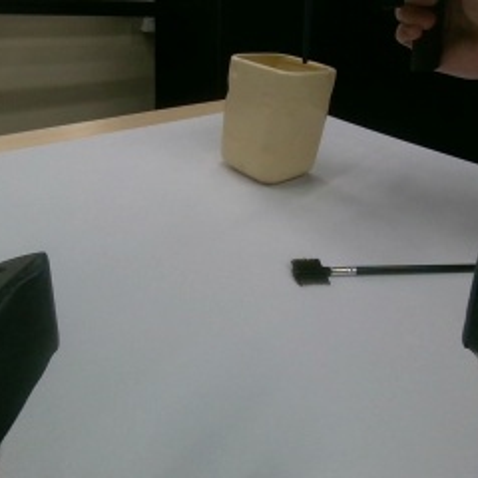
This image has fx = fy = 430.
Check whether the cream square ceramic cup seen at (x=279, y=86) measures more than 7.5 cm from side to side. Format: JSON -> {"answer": true}
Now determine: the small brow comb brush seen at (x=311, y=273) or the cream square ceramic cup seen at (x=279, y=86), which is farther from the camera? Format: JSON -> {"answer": "cream square ceramic cup"}
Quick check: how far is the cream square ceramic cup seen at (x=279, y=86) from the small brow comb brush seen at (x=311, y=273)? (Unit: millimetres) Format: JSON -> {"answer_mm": 173}
